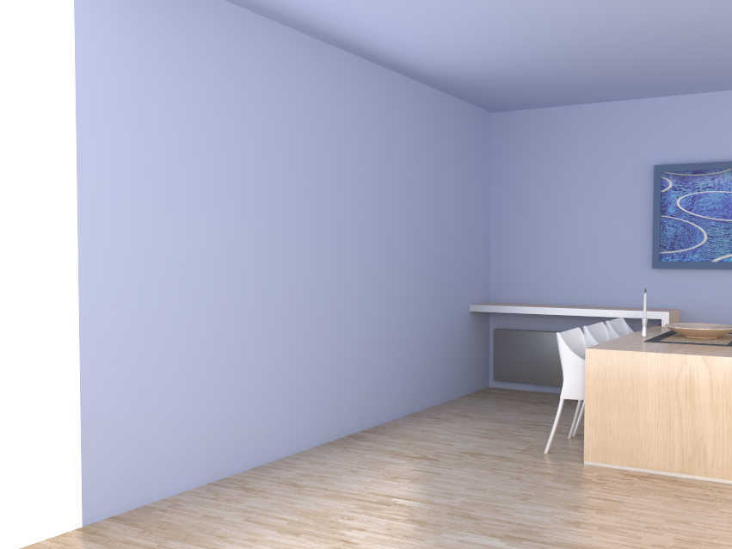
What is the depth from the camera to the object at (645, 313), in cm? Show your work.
Edges: (646, 289), (642, 336)
Physical span across the view: about 33.6 cm
Span in pixels = sqrt((646 - 642)^2 + (336 - 289)^2) = 47 px
Focal length: about 760 px
Distance = focal length * physical span / span in pixels = 760 * 33.6 / 47 = 543.3 cm
